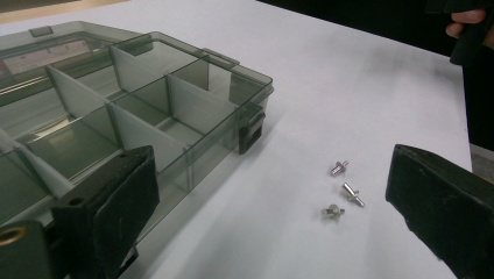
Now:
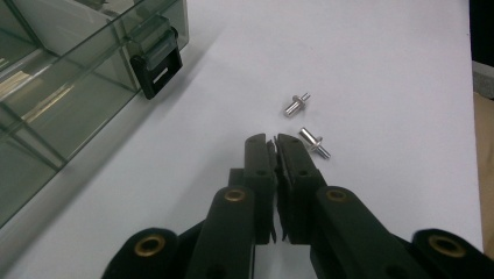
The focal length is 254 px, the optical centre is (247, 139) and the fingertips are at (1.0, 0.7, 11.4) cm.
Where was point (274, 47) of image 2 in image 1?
[320, 127]
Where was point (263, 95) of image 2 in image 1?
[315, 160]
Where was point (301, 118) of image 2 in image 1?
[342, 177]
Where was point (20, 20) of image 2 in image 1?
[168, 100]
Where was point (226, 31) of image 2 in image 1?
[287, 114]
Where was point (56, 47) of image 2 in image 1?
[181, 116]
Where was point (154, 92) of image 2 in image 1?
[245, 150]
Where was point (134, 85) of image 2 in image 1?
[232, 145]
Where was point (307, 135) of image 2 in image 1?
[348, 188]
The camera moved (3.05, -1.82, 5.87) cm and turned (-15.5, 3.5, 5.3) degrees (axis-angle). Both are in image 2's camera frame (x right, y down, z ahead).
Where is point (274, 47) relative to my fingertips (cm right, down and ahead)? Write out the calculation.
Same point in image 1: (320, 127)
Lens distortion: small
Without the rotation = (320, 127) rotated by (15.5, -3.5, -5.3) degrees = (302, 50)
Shift in x = 302 - 274 = 28 px
Pixels from centre = 302 - 247 = 55 px
Depth = (focal length * move right - pixels from centre * move ahead) / shift = (254 * 3.05 - 55 * 5.87) / 28 = (774.7 - 322.85) / 28 = 451.85 / 28 = 16.1 cm
Right of the camera = (x - centre x) * depth / focal length = (274 - 247) * 16.1 / 254 = 1.7 cm
Down from the camera = (y - centre y) * depth / focal length = (47 - 139) * 16.1 / 254 = -5.8 cm
From the fingertips = (right, down, depth) - fingertips = (1.7, -5.8, 16.1) - (1.0, 0.7, 11.4) = (0.7, -6.5, 4.7) cm
Between the fingers? no
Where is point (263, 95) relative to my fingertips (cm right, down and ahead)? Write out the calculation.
Same point in image 1: (315, 160)
Lens distortion: small
Without the rotation = (315, 160) rotated by (15.5, -3.5, -5.3) degrees = (298, 85)
Shift in x = 298 - 263 = 35 px
Pixels from centre = 298 - 247 = 51 px
Depth = (focal length * move right - pixels from centre * move ahead) / shift = (254 * 3.05 - 51 * 5.87) / 35 = (774.7 - 299.37) / 35 = 475.33 / 35 = 13.6 cm
Right of the camera = (x - centre x) * depth / focal length = (263 - 247) * 13.6 / 254 = 0.9 cm
Down from the camera = (y - centre y) * depth / focal length = (95 - 139) * 13.6 / 254 = -2.4 cm
From the fingertips = (right, down, depth) - fingertips = (0.9, -2.4, 13.6) - (1.0, 0.7, 11.4) = (-0.1, -3.1, 2.2) cm
Between the fingers? no
